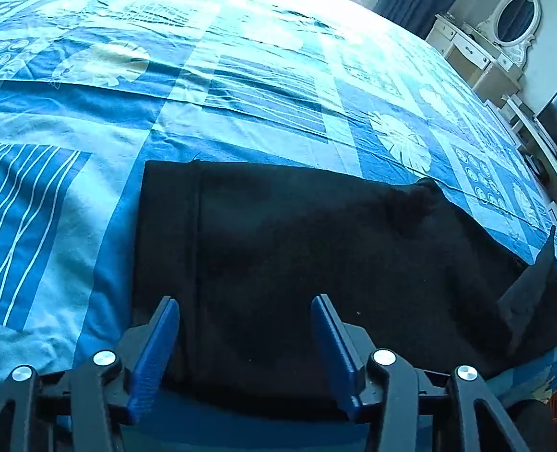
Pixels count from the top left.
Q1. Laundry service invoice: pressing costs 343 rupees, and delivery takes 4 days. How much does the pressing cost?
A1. 343 rupees

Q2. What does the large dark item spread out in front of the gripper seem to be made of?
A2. Fabric

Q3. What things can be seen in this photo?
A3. A black cloth, a blue patterned bedspread, two robot grippers, and a white dresser with an oval mirror are in view.

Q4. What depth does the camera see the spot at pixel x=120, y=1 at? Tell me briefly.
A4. Maybe 414 mm.

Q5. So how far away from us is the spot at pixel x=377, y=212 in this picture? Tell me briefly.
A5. Roughly 252 mm from the viewpoint.

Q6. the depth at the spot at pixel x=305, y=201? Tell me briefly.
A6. Approximately 218 mm.

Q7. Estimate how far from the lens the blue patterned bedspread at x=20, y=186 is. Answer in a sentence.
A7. It's 166 mm away.

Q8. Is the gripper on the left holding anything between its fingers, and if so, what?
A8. It seems to be holding the black cloth's edge, but that's hard to tell

